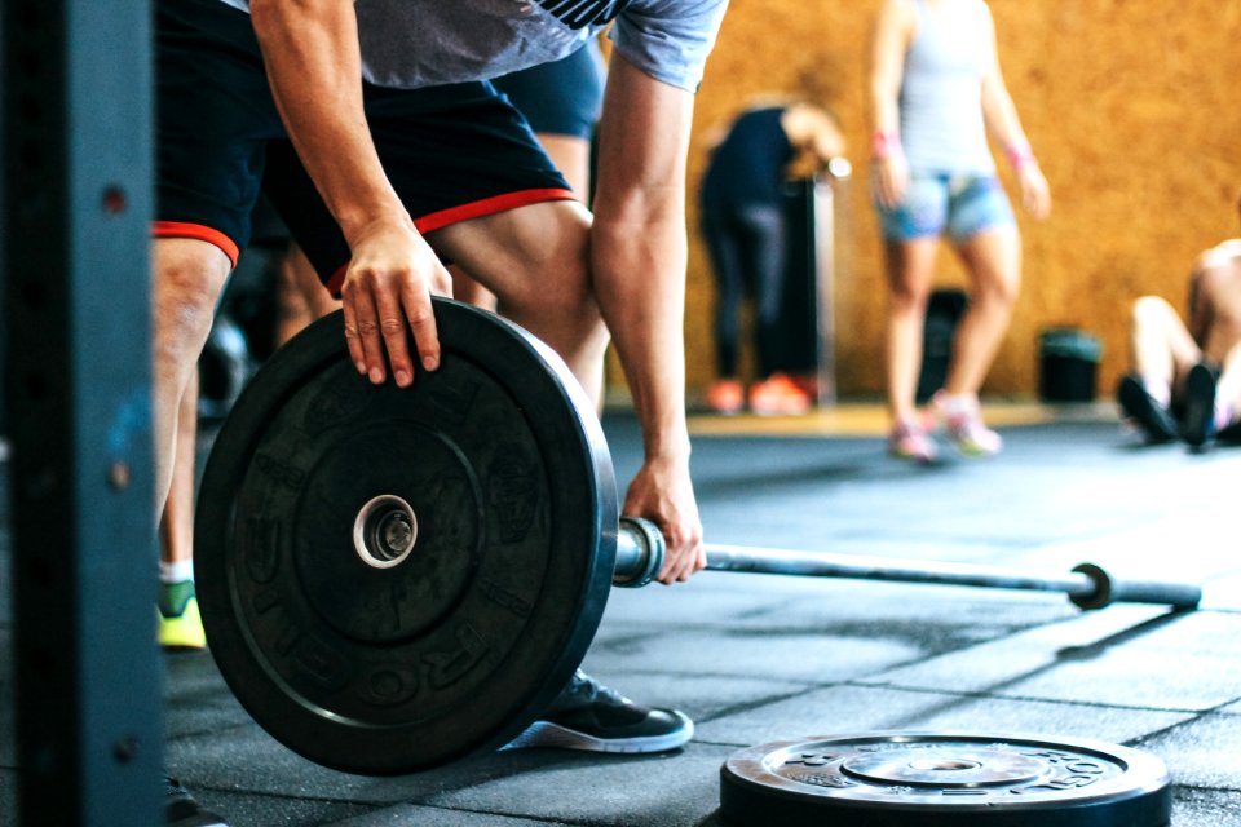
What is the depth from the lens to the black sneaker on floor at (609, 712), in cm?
170.0
